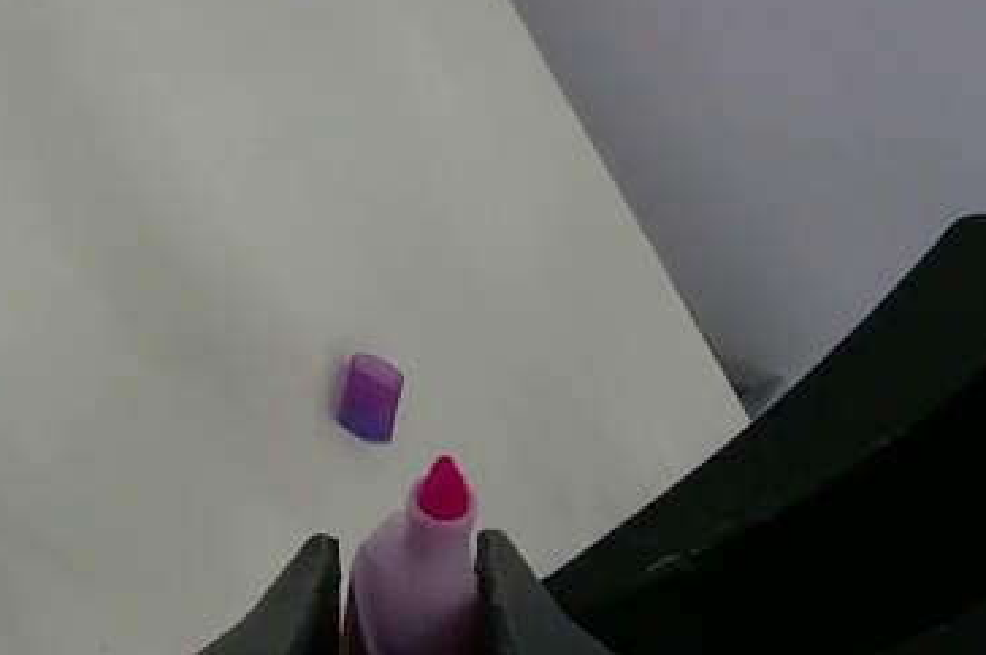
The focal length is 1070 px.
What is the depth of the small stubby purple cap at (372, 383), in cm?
45.3
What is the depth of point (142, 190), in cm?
40.6
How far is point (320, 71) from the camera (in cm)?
50.2
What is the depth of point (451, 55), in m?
0.585
